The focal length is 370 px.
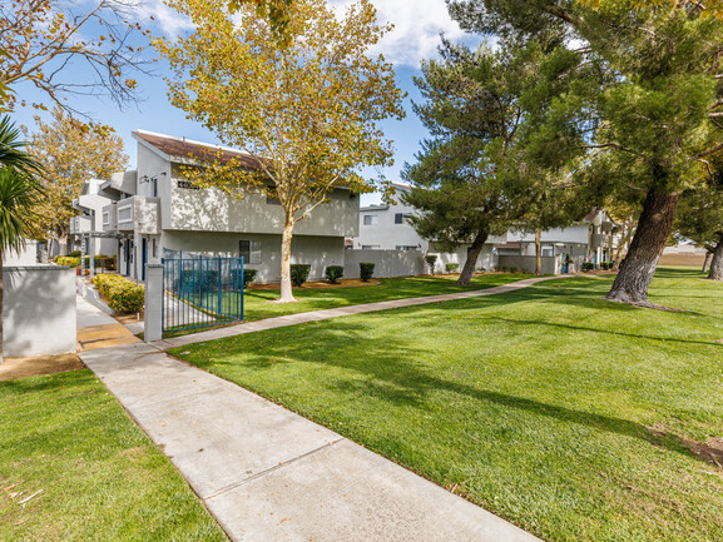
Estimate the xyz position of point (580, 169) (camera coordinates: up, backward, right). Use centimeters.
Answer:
(396, -1453, 857)

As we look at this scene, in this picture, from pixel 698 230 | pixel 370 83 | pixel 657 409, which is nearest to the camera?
pixel 657 409

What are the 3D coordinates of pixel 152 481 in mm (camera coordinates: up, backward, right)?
(-1840, -3301, -1826)

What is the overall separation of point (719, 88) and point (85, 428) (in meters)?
16.4

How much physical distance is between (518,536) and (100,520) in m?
3.06

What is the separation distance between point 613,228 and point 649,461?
5468 cm

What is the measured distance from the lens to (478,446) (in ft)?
12.4

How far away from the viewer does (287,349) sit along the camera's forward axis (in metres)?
7.63

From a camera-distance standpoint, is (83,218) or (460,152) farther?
(83,218)

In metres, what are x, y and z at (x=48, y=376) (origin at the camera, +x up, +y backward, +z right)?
(-1.75, -6.30, -5.20)

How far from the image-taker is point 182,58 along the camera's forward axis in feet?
42.1

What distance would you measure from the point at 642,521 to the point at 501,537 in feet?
3.54

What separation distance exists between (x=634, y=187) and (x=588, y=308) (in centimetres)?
410

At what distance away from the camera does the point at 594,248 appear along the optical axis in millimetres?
44066

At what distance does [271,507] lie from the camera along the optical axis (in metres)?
2.97

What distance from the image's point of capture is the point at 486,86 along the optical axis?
16.2 m

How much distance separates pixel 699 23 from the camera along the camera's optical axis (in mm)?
8306

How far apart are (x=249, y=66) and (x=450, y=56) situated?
10.5 meters

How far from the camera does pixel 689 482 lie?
3173 mm

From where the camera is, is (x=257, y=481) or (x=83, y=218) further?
(x=83, y=218)

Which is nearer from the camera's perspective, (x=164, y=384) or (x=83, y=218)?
(x=164, y=384)

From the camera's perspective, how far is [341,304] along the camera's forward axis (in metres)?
14.0

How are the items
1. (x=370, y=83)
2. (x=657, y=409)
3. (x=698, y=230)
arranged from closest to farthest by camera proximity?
(x=657, y=409) < (x=370, y=83) < (x=698, y=230)
